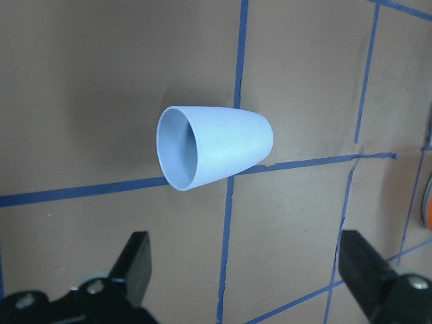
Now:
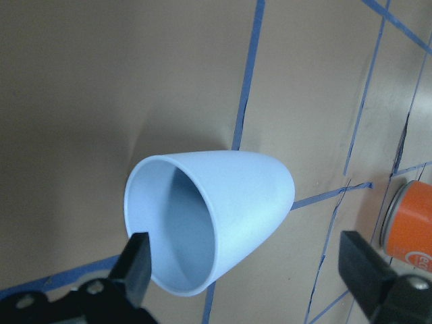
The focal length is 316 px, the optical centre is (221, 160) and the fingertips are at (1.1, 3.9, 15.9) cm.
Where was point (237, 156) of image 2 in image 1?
[226, 111]
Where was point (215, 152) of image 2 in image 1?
[211, 107]
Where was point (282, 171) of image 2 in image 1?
[263, 124]
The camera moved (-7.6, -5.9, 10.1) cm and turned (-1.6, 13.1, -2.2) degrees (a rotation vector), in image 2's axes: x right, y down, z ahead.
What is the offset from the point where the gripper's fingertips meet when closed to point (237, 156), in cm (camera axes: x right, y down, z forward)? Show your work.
In image 1: (226, 111)
Lens distortion: small
Corrected for the turn = (226, 111) rotated by (1.6, -13.1, 2.2) degrees = (155, 100)
Disparity in x = 155 - 237 = -82 px
Pixels from centre = 155 - 221 = -66 px
Depth = (focal length × move right - pixels from centre × move ahead) / disparity = (316 × (-7.6) - (-66) × 10.1) / (-82) = (-2401.6 - (-666.6)) / (-82) = -1735 / (-82) = 21.2 cm
Right of the camera = (x - centre x) × depth / focal length = (237 - 221) × 21.2 / 316 = 1.1 cm
Down from the camera = (y - centre y) × depth / focal length = (156 - 160) × 21.2 / 316 = -0.3 cm
Offset = (right, down, depth) - fingertips = (1.1, -0.3, 21.2) - (1.1, 3.9, 15.9) = (0.0, -4.2, 5.3) cm
Between the fingers? no
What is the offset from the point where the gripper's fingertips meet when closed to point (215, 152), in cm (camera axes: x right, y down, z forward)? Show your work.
In image 1: (211, 107)
Lens distortion: small
Corrected for the turn = (211, 107) rotated by (1.6, -13.1, 2.2) degrees = (139, 94)
Disparity in x = 139 - 215 = -76 px
Pixels from centre = 139 - 221 = -82 px
Depth = (focal length × move right - pixels from centre × move ahead) / disparity = (316 × (-7.6) - (-82) × 10.1) / (-76) = (-2401.6 - (-828.2)) / (-76) = -1573.4 / (-76) = 20.7 cm
Right of the camera = (x - centre x) × depth / focal length = (215 - 221) × 20.7 / 316 = -0.4 cm
Down from the camera = (y - centre y) × depth / focal length = (152 - 160) × 20.7 / 316 = -0.5 cm
Offset = (right, down, depth) - fingertips = (-0.4, -0.5, 20.7) - (1.1, 3.9, 15.9) = (-1.5, -4.4, 4.8) cm
Between the fingers? no
